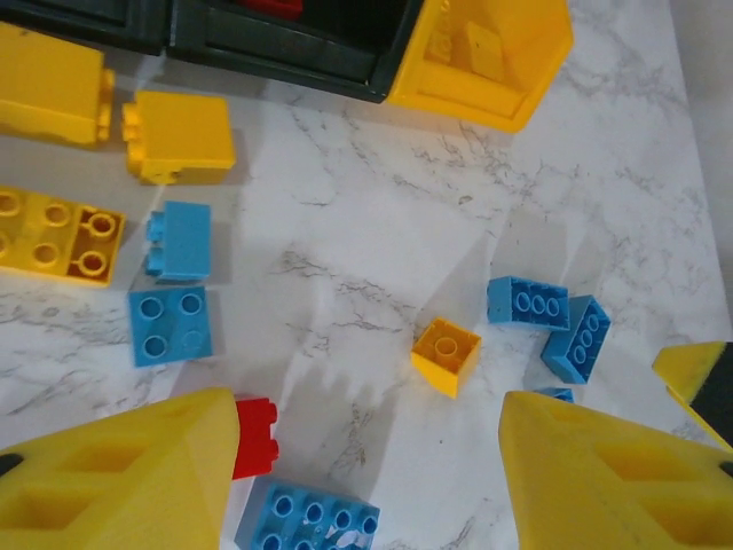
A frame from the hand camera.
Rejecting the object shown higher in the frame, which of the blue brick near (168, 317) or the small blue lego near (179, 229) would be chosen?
the blue brick
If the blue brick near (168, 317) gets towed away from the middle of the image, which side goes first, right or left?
left
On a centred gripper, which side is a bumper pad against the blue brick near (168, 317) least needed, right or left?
right
